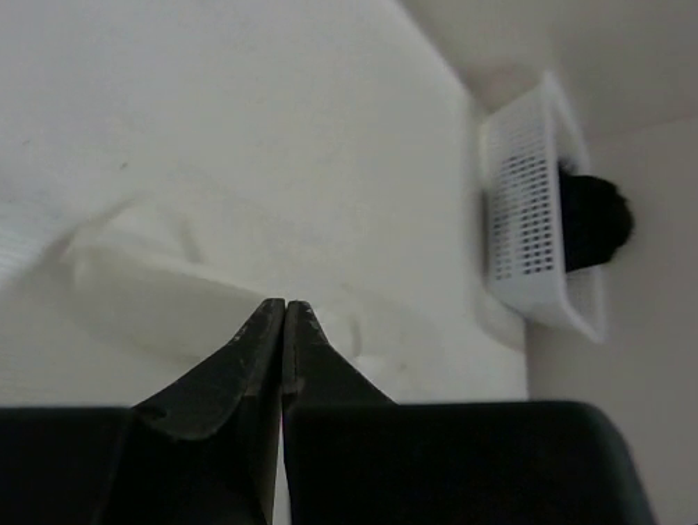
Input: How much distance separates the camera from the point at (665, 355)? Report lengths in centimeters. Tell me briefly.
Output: The z-distance from the camera to the point at (665, 355) is 80.5 cm.
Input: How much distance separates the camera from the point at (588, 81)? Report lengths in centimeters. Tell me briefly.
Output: The z-distance from the camera to the point at (588, 81) is 80.3 cm.
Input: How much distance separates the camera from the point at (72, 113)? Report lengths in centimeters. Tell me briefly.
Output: The z-distance from the camera to the point at (72, 113) is 27.9 cm.
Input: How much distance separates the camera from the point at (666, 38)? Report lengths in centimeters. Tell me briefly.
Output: The z-distance from the camera to the point at (666, 38) is 71.4 cm.
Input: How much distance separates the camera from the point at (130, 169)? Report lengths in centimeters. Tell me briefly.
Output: The z-distance from the camera to the point at (130, 169) is 30.5 cm.
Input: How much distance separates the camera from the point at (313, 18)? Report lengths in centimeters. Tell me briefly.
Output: The z-distance from the camera to the point at (313, 18) is 48.7 cm.
